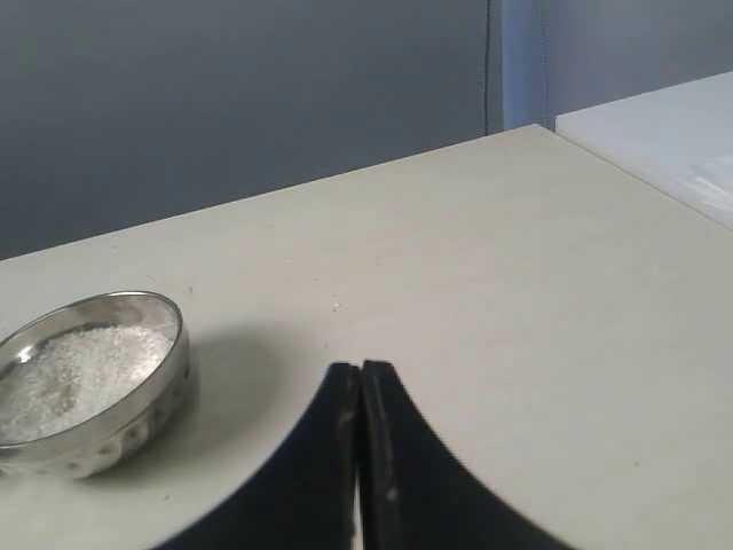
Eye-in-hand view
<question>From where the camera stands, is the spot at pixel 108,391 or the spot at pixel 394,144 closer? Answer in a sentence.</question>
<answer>It looks like the spot at pixel 108,391 is nearer.</answer>
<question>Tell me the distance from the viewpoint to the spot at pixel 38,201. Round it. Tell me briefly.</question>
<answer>Roughly 85 cm from the viewpoint.</answer>
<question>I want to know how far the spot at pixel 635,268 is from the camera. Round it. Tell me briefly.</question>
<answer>Somewhere near 44 cm.</answer>
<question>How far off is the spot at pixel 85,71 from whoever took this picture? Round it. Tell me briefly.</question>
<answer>Looks like 79 cm.</answer>
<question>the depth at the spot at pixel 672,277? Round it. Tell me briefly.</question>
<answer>42 cm, roughly.</answer>
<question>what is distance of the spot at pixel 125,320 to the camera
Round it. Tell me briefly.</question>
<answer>Roughly 42 cm from the viewpoint.</answer>
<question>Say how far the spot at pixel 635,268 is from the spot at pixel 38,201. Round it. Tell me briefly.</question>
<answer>About 82 cm.</answer>
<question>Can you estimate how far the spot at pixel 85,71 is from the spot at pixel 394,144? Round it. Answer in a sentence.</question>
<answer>I get 48 cm.</answer>
